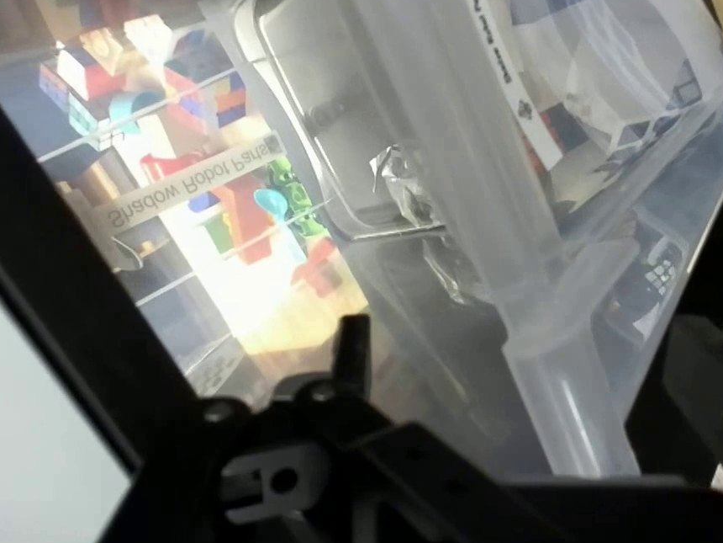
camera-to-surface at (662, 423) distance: 27.3cm.
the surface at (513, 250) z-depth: 13.3cm.
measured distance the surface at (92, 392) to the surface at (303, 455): 4.2cm.
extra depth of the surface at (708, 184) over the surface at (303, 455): 15.4cm.
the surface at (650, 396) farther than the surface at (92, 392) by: 16.1cm.
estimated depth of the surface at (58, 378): 12.1cm.
